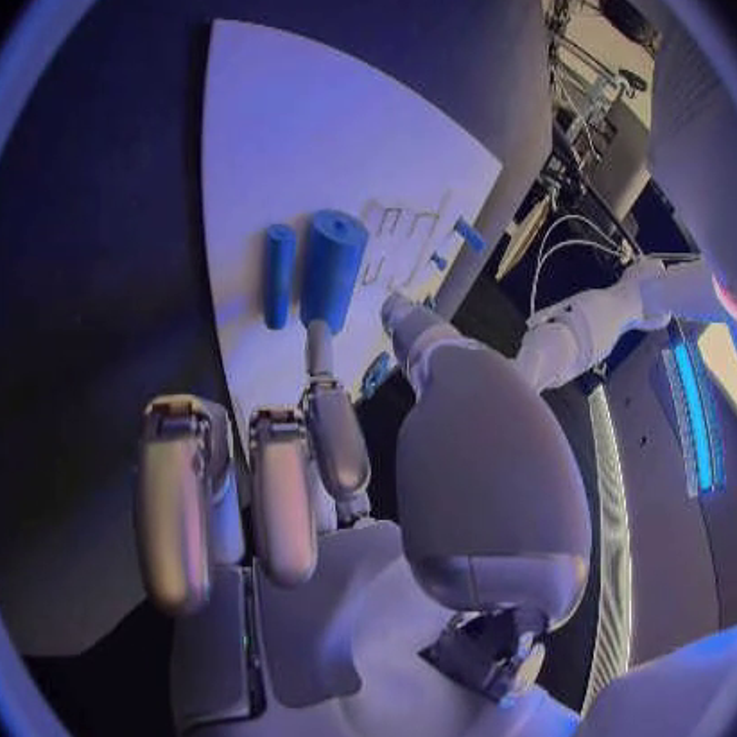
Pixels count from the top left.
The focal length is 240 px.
Range to the surface at [350, 115]? Report lengths in inches. Format: JSON

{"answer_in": 4.0}

Range to the surface at [189, 286]? Report lengths in inches. Format: JSON

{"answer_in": 3.8}

Range to the surface at [390, 128]? Report lengths in inches. Format: JSON

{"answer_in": 4.8}

